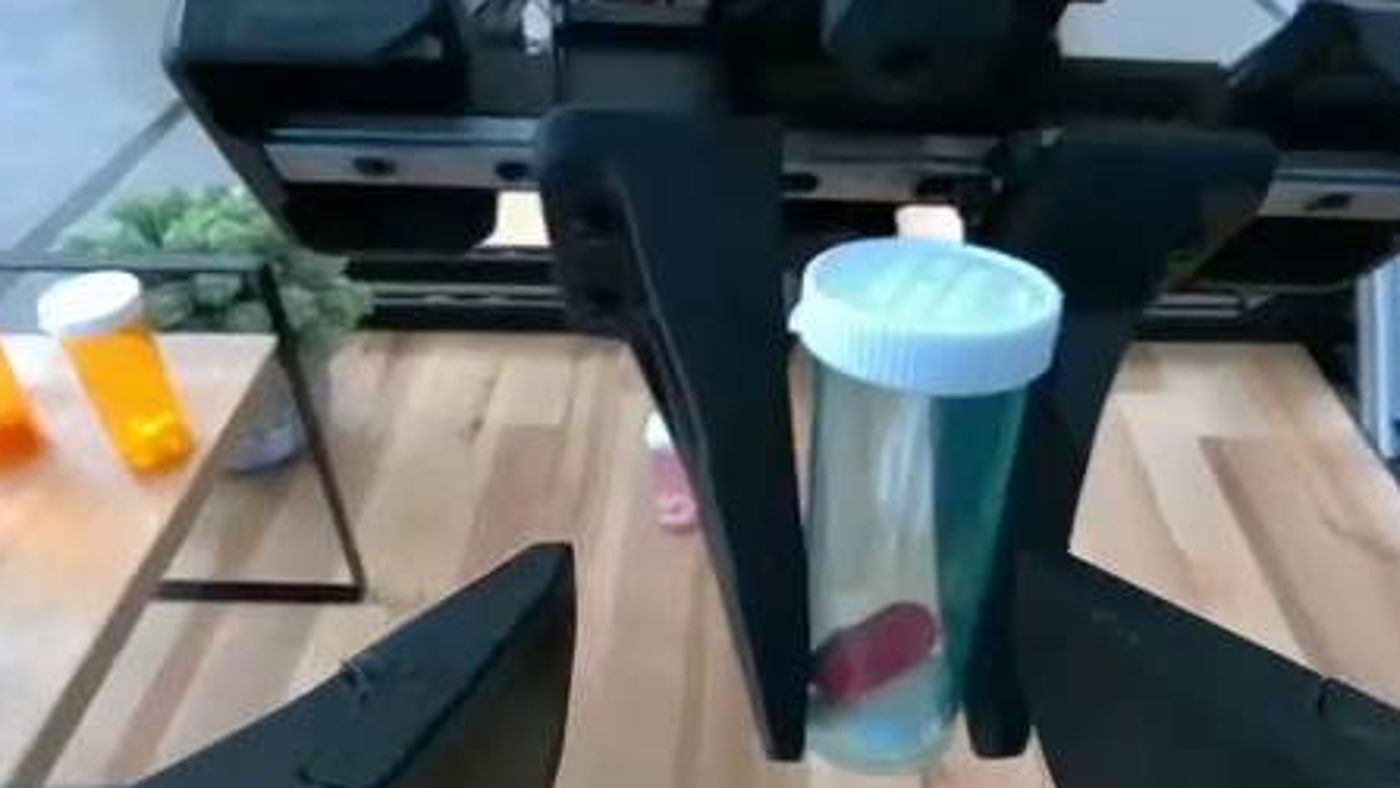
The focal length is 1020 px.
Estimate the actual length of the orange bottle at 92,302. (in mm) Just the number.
65

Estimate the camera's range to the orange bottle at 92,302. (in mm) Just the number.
294

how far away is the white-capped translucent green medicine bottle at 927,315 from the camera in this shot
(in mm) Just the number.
99

